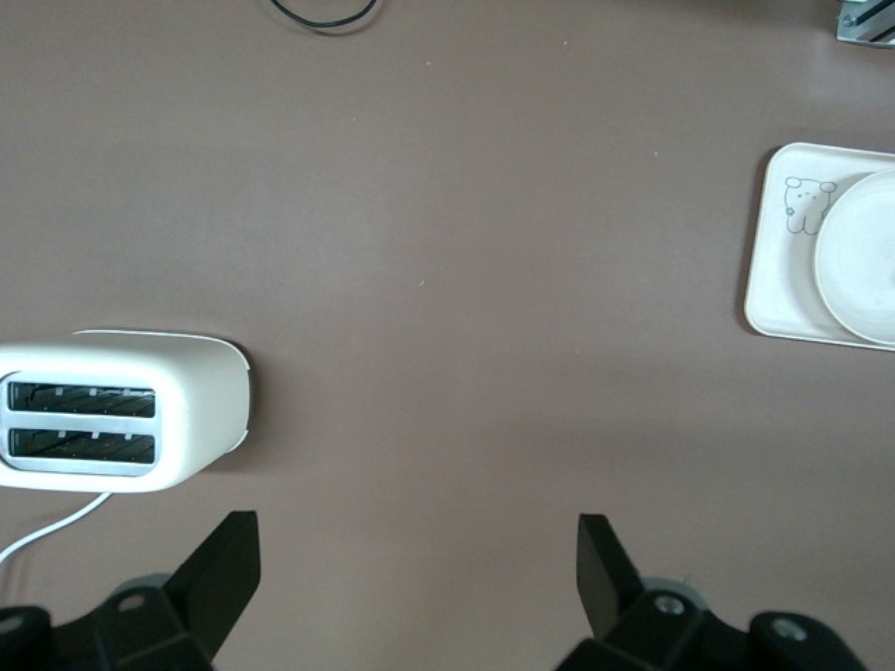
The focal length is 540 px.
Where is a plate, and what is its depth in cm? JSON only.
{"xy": [869, 274], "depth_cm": 63.2}
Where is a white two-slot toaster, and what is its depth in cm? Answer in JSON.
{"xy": [126, 414], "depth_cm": 48.3}
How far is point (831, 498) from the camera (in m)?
0.652
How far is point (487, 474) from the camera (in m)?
0.641
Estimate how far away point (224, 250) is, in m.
0.616
